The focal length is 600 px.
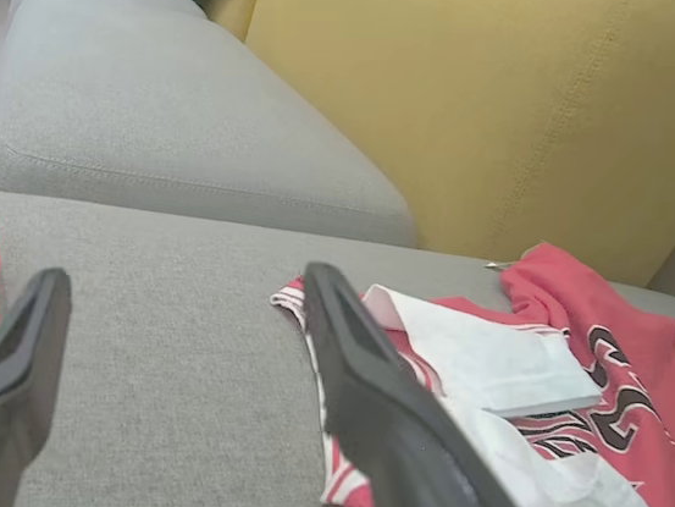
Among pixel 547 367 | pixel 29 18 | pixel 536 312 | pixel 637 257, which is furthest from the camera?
pixel 29 18

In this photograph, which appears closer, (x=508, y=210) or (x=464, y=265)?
(x=464, y=265)

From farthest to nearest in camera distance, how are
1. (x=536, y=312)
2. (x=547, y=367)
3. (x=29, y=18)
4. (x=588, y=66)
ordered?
(x=29, y=18) > (x=588, y=66) > (x=536, y=312) > (x=547, y=367)

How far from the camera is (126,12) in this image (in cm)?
119.9

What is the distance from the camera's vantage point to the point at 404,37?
979 millimetres

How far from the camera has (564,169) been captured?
0.763 m

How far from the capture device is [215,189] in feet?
2.180

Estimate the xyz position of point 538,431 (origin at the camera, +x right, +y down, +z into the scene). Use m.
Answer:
(0.107, 0.098, 0.366)

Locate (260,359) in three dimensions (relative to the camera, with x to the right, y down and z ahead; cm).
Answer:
(-4.2, 5.9, 33.6)

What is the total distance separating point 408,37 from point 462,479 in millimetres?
970

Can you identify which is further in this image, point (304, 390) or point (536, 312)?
point (536, 312)

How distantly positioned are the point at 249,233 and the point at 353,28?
75.0cm

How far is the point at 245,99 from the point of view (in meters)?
0.894

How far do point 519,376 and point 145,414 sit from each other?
211mm

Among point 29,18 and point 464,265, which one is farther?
point 29,18

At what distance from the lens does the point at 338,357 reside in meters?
0.087

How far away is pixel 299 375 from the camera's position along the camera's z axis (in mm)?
338

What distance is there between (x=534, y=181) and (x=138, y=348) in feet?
1.920

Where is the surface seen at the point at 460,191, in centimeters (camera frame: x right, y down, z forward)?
(15.3, -8.1, 82.7)

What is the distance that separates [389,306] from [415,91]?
25.03 inches

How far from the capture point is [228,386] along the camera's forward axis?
12.05 inches

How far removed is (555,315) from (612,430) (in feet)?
0.344

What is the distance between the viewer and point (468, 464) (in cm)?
7.3
